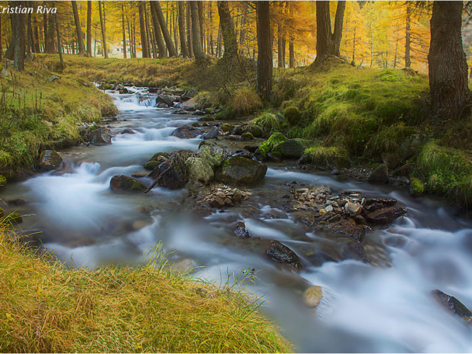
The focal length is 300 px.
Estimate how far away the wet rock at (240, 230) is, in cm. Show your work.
Edges: (232, 231), (248, 231)
Physical span ≈ 25.8 cm
Apparent span = 248 - 232 = 16 px
Depth = focal length · physical span / apparent span = 300 · 25.8 / 16 = 483.8 cm
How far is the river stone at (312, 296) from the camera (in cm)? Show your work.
Edges: (312, 285), (312, 307)
Physical span ≈ 27.1 cm
Apparent span = 307 - 285 = 22 px
Depth = focal length · physical span / apparent span = 300 · 27.1 / 22 = 369.5 cm
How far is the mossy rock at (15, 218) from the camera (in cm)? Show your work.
Edges: (6, 218), (22, 218)
Physical span ≈ 25.4 cm
Apparent span = 22 - 6 = 16 px
Depth = focal length · physical span / apparent span = 300 · 25.4 / 16 = 476.2 cm
